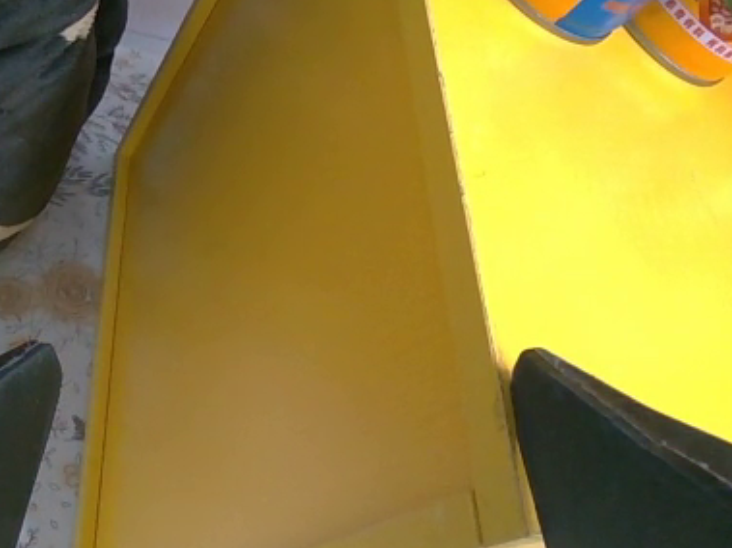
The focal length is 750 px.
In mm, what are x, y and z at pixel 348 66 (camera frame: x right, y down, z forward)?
(-6, -68, 246)

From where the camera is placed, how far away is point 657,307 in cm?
19.8

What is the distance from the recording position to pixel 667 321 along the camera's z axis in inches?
7.76

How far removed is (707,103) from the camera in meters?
0.283

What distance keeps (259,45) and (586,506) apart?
0.273m

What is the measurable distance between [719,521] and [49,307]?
458mm

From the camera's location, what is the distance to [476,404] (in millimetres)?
156

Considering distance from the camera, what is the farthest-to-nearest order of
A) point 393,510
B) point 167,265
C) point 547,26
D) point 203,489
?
point 167,265
point 203,489
point 547,26
point 393,510

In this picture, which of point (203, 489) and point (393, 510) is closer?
point (393, 510)

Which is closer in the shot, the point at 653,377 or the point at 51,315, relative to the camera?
the point at 653,377

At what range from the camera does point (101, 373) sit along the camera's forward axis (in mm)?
450

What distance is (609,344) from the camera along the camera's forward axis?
0.589ft

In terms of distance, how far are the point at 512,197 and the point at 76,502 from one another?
0.348 meters

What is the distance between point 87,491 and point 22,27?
0.255 m

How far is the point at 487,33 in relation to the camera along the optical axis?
22.0 cm

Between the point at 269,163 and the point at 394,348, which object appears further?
the point at 269,163

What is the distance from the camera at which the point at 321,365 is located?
217 millimetres

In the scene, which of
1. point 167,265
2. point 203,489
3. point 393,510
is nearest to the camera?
point 393,510

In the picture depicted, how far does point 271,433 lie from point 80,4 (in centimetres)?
22.9

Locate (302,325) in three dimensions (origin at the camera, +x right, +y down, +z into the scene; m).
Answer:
(-0.020, 0.016, 0.233)

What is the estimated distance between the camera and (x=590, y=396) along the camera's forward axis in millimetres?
117

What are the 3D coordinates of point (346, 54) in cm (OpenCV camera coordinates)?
(-0.7, -7.3, 25.0)

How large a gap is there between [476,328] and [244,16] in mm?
264
